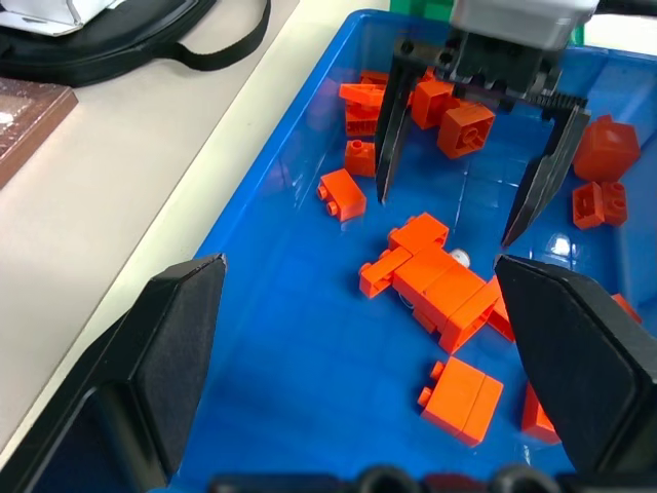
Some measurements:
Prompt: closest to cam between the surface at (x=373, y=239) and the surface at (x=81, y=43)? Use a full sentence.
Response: The nearer to the camera, of the surface at (x=373, y=239) and the surface at (x=81, y=43), is the surface at (x=373, y=239).

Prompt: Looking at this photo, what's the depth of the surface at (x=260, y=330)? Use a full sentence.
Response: The camera is separated from the surface at (x=260, y=330) by 214 millimetres.

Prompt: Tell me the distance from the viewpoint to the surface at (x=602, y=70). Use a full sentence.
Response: The scene depth at the surface at (x=602, y=70) is 274 millimetres.

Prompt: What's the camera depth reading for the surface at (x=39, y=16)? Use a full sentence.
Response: The range from the camera to the surface at (x=39, y=16) is 326 millimetres.

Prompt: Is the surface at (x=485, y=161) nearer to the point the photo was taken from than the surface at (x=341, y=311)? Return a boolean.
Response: False

